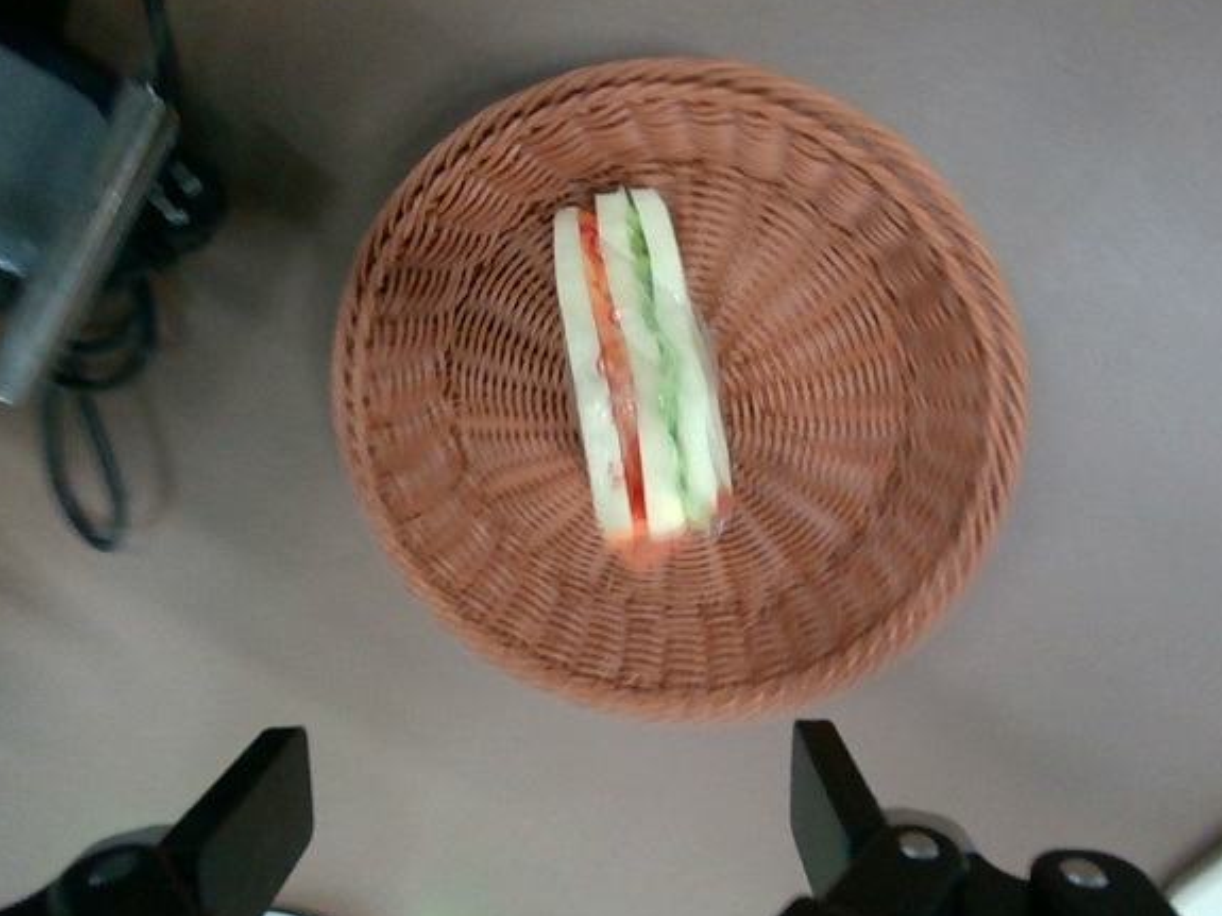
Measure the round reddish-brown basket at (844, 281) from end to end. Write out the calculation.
Real span: about 28.6 cm
Opposite edges: (363, 250), (995, 527)
Span in pixels = sqrt((995 - 363)^2 + (527 - 250)^2) = 690 px
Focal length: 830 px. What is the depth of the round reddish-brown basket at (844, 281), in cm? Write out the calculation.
Distance = focal length * real span / span in pixels = 830 * 28.6 / 690 = 34.4 cm
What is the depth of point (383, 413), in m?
0.37
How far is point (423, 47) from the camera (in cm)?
35.3
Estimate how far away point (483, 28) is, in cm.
34.8
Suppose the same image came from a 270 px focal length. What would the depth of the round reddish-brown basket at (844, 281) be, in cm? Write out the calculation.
Distance = focal length * real span / span in pixels = 270 * 28.6 / 690 = 11.2 cm
